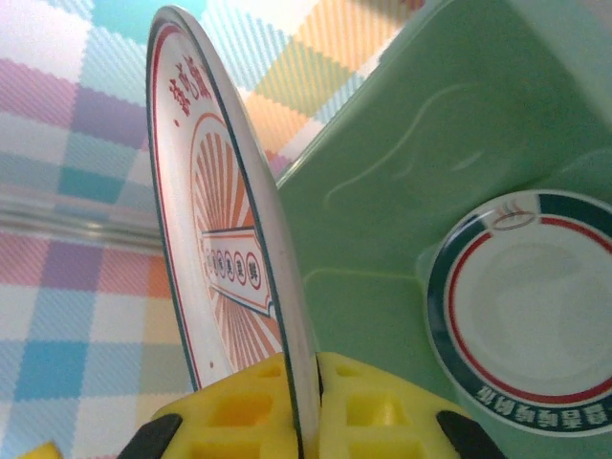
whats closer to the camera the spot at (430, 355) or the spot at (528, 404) Should be the spot at (528, 404).
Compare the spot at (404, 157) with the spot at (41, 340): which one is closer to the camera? The nearer one is the spot at (404, 157).
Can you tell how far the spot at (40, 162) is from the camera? Somewhere near 53.9 cm.
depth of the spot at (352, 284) Approximately 33.6 cm.
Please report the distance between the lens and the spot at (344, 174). Depth: 27.9 cm.
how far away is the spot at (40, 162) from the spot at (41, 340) Around 28.6 cm, point to point.
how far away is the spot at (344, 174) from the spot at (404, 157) That's roughly 4.4 cm.
